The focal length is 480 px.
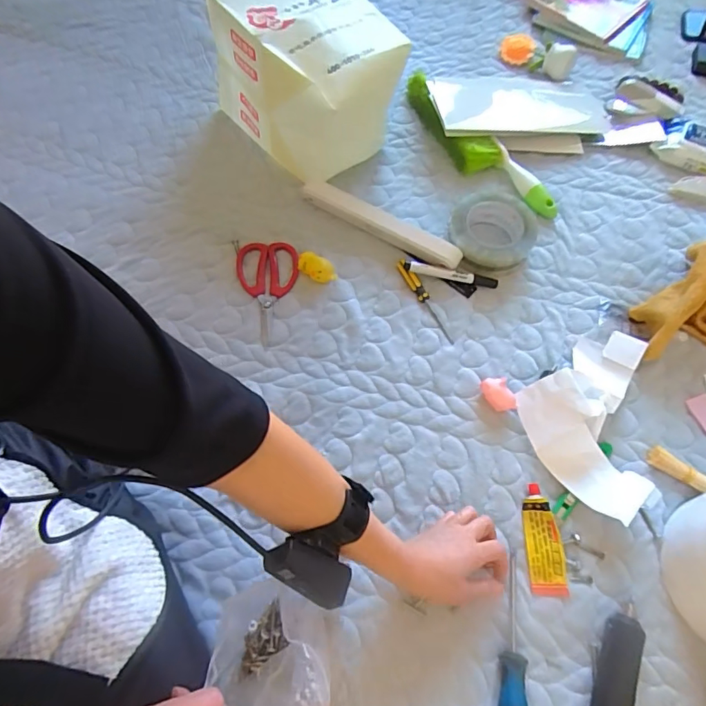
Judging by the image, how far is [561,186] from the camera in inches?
30.20

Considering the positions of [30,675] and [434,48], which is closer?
[30,675]

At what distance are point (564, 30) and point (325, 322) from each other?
773 mm

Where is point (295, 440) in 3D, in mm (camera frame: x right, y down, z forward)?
(-44, 67, 369)

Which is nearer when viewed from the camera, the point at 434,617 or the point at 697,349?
the point at 434,617

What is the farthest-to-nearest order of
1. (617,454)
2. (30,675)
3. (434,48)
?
(434,48)
(617,454)
(30,675)

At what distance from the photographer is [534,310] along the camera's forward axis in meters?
0.669

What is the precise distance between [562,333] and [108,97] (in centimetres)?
80.4

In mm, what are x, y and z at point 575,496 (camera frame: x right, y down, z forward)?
(252, 163, 545)

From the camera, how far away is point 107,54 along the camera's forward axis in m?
0.830

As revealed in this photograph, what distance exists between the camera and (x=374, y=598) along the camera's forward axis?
0.506 metres

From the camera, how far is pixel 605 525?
540 millimetres

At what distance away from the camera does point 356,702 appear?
46.2 cm

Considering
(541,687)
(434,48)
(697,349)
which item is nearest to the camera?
(541,687)

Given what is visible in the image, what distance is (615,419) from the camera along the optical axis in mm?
601

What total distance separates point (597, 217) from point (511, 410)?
0.359m

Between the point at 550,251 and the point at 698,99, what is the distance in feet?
1.528

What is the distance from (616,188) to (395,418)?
533 millimetres

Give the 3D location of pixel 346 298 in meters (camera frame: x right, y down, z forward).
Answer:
(-0.009, -0.075, 0.659)

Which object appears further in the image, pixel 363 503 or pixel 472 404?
pixel 472 404

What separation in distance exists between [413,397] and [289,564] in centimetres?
29.3

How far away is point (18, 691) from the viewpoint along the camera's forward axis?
342mm

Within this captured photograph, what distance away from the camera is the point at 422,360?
630mm
